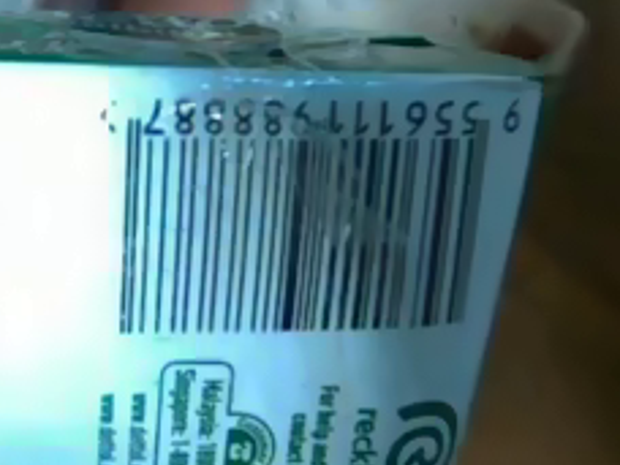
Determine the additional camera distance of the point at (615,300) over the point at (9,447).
25.2 centimetres.

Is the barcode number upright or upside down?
The barcode number is upside down.

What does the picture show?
A close-up of a white and green package with a barcode and green printed text, against a blurry brown background.

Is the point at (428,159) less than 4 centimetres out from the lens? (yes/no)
No.

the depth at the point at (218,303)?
6.2 centimetres.

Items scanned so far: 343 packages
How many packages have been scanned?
343 packages

